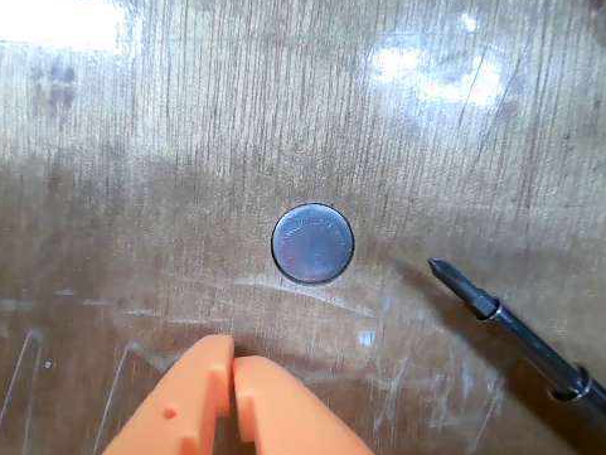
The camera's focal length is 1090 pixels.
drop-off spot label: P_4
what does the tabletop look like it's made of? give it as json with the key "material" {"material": "wood"}
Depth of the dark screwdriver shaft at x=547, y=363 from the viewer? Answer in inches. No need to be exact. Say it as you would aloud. six inches
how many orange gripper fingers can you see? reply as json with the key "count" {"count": 2}
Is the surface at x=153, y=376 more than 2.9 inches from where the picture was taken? yep
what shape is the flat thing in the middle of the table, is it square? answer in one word round
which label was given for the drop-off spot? the drop-off spot is labelled P_4.
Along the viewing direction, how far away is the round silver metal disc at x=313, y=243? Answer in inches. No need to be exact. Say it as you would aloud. six inches
